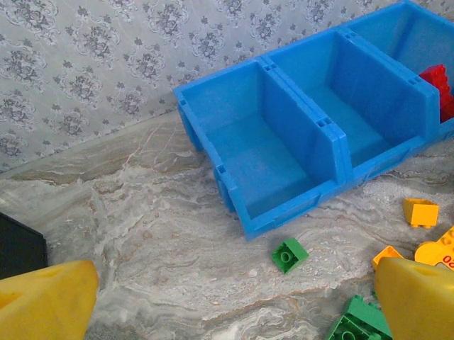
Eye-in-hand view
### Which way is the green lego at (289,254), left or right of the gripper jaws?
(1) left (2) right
2

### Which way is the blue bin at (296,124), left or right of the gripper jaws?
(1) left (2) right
2

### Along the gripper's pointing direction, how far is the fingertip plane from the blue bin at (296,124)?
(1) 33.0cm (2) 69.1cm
1

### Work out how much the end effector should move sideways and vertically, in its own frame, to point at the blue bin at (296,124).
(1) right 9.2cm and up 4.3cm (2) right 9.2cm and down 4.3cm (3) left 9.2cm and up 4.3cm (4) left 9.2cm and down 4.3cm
2

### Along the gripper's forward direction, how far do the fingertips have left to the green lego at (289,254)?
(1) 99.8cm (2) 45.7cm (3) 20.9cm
3

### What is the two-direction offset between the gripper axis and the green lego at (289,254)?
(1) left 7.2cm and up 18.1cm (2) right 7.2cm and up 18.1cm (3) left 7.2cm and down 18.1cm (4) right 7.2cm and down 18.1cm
4

